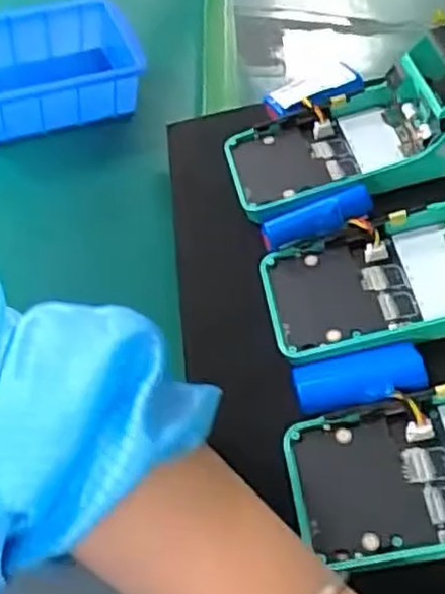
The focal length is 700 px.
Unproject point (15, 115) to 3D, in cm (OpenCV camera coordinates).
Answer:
(-15.0, -13.1, 49.6)

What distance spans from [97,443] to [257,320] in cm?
29.4

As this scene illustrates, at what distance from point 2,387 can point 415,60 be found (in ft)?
1.105

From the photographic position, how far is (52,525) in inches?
10.61

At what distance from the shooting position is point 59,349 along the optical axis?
28.5cm

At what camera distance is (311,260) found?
42.3 centimetres

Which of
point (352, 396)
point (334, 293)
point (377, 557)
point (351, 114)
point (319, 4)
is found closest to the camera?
point (377, 557)

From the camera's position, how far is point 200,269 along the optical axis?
0.559 metres

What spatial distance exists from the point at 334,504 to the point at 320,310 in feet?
0.349

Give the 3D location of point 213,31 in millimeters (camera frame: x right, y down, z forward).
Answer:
(-9, -268, 696)

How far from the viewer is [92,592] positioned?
37.7cm

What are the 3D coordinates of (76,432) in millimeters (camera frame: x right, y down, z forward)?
(-55, 51, 268)

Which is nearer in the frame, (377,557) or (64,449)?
(64,449)

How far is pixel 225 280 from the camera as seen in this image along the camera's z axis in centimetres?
55.1

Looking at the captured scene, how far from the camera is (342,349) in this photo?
15.32 inches

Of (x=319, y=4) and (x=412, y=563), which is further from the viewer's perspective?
(x=319, y=4)

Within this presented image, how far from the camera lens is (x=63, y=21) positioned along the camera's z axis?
55.3cm

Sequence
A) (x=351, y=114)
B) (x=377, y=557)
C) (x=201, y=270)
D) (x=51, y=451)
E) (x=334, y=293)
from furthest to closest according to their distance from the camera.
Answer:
(x=201, y=270) > (x=351, y=114) > (x=334, y=293) > (x=377, y=557) > (x=51, y=451)

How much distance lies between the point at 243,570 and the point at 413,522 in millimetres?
102

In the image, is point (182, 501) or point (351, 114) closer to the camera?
point (182, 501)

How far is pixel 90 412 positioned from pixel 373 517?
0.516 ft

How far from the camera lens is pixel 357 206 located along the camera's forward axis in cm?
42.4

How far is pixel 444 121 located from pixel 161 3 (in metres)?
0.391
